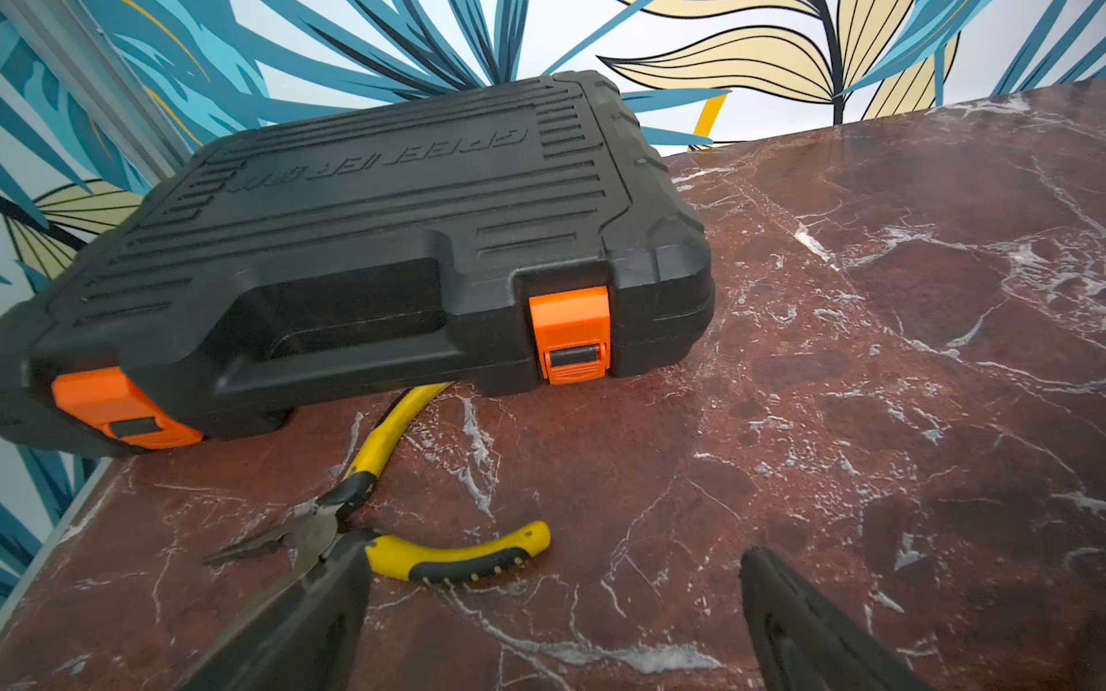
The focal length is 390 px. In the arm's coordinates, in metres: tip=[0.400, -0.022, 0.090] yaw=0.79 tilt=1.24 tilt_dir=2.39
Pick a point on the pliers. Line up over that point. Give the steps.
Pliers: at (317, 534)
Going straight down, the gripper lands at: (571, 632)
Error right in the image ≈ -0.116 m
Error up in the image ≈ 0.036 m
Image right, in the arm's axes = (cos(yaw), sin(yaw)) = (cos(0.79), sin(0.79)) = (0.704, 0.710)
Image up, in the arm's axes = (-sin(yaw), cos(yaw)) = (-0.710, 0.704)
Move = error right · image right + error up · image up = -0.116 · (0.704, 0.710) + 0.036 · (-0.710, 0.704) = (-0.107, -0.057) m
Goal = tip + move = (0.400, -0.022) + (-0.107, -0.057) = (0.293, -0.079) m
Distance to move = √((-0.107)² + (-0.057)²) = 0.121 m
Lined up before moving (within 0.02 m)? 0.121 ≥ 0.02, so no
